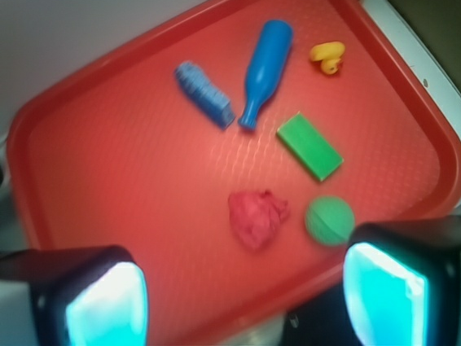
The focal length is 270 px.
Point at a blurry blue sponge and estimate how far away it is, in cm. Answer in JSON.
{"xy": [203, 94], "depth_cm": 26.7}
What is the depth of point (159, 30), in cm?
28.8
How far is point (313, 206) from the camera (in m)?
0.241
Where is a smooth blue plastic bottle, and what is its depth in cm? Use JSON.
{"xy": [265, 68], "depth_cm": 26.3}
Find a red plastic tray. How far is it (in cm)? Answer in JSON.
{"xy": [407, 110], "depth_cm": 26.9}
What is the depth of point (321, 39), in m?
0.287
